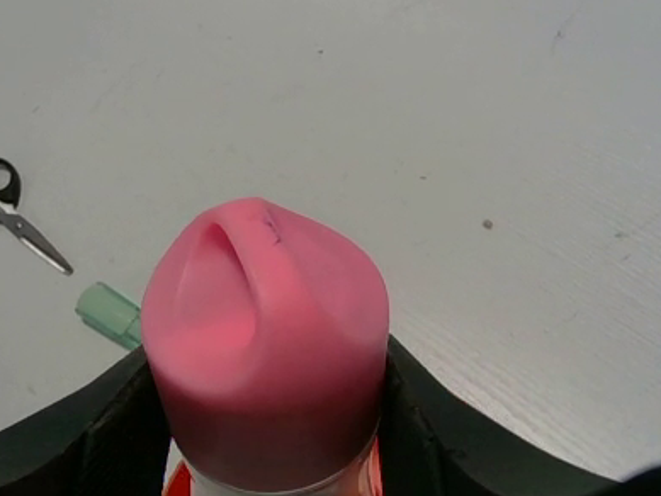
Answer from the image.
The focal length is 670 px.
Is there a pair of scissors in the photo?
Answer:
Yes, partly in view
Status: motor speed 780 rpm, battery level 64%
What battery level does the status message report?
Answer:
64%
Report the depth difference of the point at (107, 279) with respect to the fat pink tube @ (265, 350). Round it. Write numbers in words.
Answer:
thirty-five centimetres
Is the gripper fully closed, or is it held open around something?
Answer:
Held open around an object
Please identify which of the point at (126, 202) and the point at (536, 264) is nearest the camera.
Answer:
the point at (536, 264)
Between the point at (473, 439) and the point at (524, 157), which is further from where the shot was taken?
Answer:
the point at (524, 157)
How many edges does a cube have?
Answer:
12
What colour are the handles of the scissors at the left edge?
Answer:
Black
